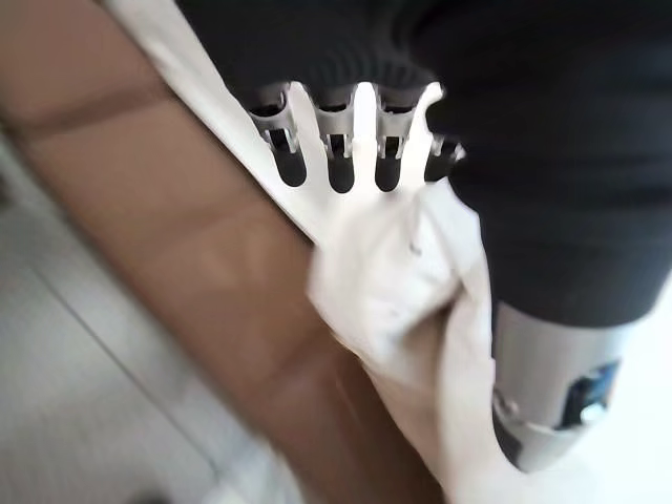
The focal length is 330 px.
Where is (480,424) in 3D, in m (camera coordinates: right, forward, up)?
(0.079, 0.190, -0.089)

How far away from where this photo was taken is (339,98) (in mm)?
133

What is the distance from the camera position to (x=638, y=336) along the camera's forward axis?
177 mm

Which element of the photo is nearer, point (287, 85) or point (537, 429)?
point (537, 429)

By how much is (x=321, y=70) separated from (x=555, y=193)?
0.055 m

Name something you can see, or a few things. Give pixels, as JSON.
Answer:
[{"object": "sheet", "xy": [405, 284]}]

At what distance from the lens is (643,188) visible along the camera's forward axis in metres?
0.049

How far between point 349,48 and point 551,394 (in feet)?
0.284

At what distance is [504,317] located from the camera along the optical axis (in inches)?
2.95

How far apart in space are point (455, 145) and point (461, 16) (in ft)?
0.354

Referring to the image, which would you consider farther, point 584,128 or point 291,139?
point 291,139

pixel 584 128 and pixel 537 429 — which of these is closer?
pixel 584 128

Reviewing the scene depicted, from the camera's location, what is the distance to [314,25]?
63 mm

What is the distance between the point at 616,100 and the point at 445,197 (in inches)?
5.82

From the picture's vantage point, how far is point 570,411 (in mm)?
76

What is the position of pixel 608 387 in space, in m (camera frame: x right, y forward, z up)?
(0.058, 0.071, -0.025)

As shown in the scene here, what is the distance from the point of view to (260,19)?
0.213 ft

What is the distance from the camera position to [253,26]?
0.220ft
